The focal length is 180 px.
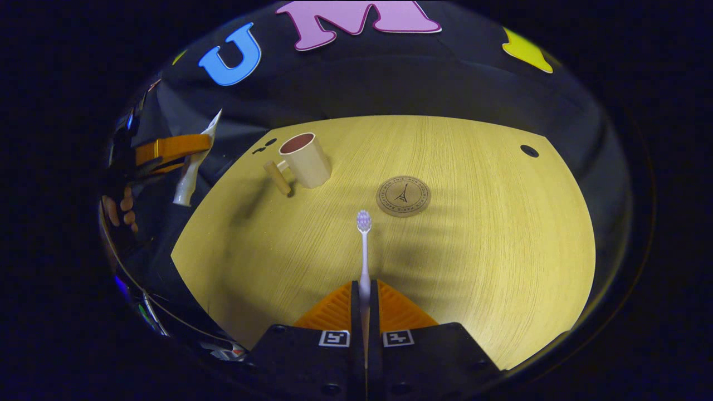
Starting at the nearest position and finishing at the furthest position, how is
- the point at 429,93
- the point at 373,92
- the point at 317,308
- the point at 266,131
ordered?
1. the point at 317,308
2. the point at 429,93
3. the point at 373,92
4. the point at 266,131

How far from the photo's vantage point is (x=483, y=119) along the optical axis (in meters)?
0.38

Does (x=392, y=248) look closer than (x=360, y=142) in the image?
Yes

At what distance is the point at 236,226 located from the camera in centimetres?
34.5

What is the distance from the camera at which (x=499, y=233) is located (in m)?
0.20

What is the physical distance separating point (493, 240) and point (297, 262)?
299 mm

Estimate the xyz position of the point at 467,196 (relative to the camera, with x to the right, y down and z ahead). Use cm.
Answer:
(18.1, -1.7, 25.8)

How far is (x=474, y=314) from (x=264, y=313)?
0.30m

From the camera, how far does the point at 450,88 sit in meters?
0.33

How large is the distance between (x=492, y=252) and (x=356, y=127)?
499 mm

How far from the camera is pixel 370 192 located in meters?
0.32

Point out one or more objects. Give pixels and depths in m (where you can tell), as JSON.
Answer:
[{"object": "table", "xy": [501, 234], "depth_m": 0.201}, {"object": "coaster", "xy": [403, 195], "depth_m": 0.289}, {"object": "cup", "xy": [305, 159], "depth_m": 0.302}, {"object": "toothbrush", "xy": [364, 244]}]

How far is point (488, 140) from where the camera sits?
1.114 ft

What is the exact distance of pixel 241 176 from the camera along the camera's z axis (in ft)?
1.62

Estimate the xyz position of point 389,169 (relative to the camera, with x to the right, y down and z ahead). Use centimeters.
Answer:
(6.1, -8.1, 34.1)

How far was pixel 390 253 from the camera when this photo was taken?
232mm

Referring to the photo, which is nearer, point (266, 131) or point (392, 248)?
point (392, 248)

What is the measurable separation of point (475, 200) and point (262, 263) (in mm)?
383
